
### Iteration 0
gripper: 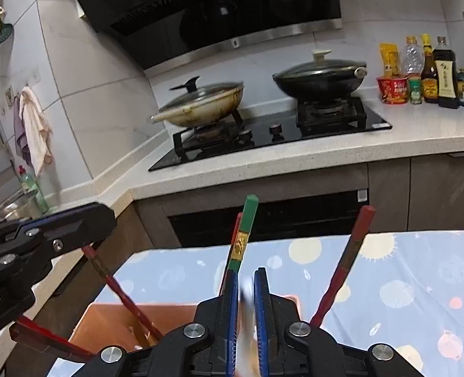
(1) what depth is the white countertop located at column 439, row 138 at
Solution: 50.0 centimeters
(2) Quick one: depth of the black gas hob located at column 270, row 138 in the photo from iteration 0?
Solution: 77.4 centimeters
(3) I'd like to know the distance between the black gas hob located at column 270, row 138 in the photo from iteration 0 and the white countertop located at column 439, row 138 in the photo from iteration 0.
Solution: 47.3 centimeters

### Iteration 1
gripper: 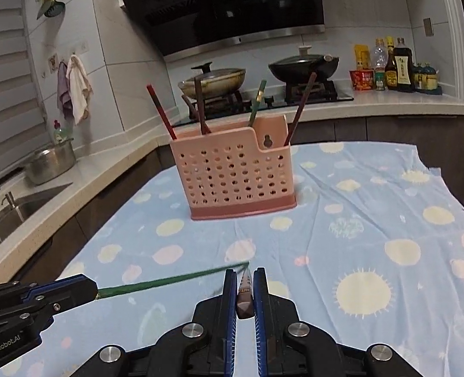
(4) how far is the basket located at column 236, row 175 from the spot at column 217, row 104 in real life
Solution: 87.7 centimeters
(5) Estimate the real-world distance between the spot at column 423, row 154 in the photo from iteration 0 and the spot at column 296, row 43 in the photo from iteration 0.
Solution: 71.7 centimeters
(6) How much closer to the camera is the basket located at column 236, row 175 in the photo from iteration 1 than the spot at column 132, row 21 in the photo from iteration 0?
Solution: 42.6 centimeters
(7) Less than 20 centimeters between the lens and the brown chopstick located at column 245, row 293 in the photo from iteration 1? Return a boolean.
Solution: true
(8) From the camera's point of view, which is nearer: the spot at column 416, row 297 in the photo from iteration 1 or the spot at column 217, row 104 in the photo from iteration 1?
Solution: the spot at column 416, row 297 in the photo from iteration 1
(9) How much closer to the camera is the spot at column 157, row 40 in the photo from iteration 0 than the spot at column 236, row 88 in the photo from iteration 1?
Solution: 20.5 centimeters
